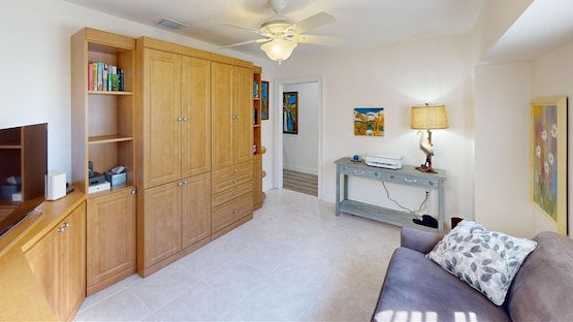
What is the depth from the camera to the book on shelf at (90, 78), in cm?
214.8
